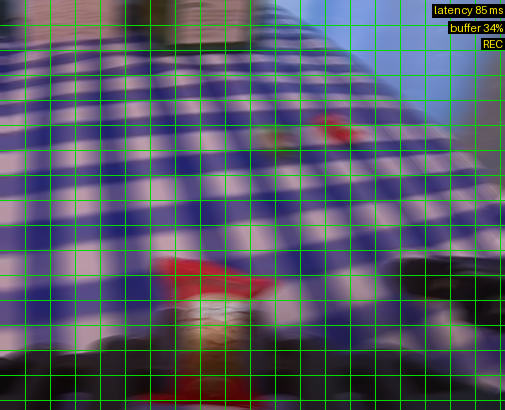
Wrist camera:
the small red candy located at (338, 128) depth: 37.4 cm.
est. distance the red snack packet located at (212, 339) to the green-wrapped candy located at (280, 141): 23.0 cm.
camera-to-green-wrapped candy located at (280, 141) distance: 33.9 cm.
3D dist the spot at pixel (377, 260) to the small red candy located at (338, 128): 14.9 cm.
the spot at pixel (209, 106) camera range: 37.9 cm.
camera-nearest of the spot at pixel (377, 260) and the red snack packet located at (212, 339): The red snack packet located at (212, 339).
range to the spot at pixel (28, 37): 43.3 cm.
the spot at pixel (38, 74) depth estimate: 38.2 cm.
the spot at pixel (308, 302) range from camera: 24.2 cm.
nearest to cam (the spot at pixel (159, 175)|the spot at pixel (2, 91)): The spot at pixel (159, 175).
